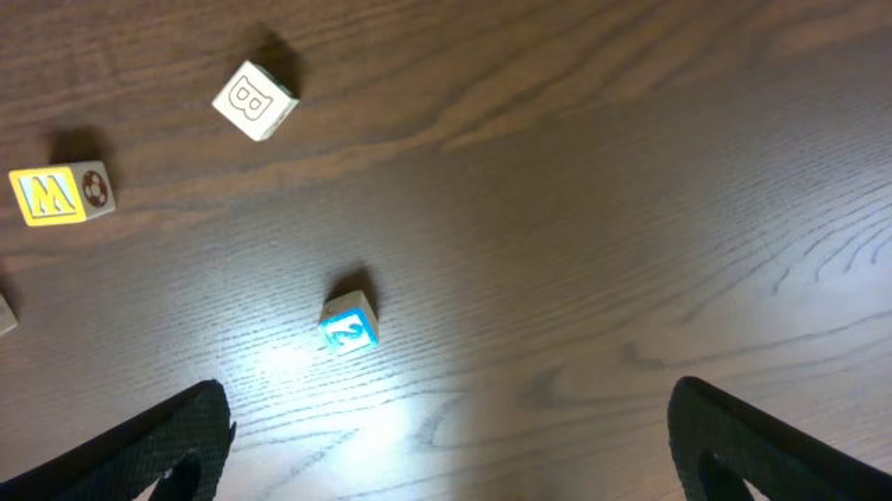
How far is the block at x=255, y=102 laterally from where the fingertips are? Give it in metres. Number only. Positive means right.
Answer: -0.100
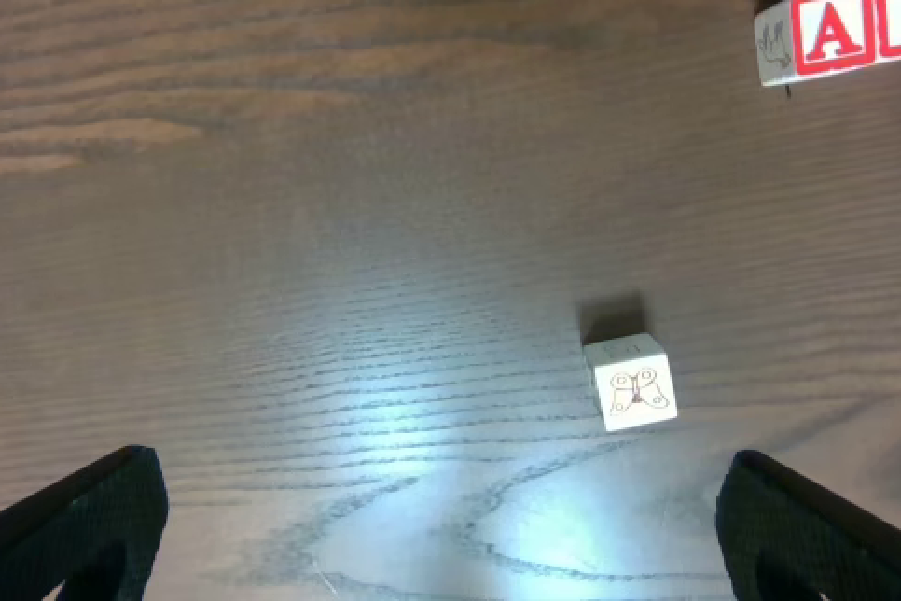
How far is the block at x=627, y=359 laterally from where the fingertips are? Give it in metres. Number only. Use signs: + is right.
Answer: 0.079
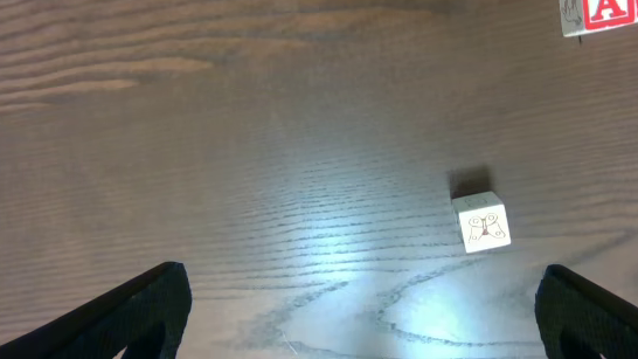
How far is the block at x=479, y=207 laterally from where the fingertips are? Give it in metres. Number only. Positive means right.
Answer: 0.079
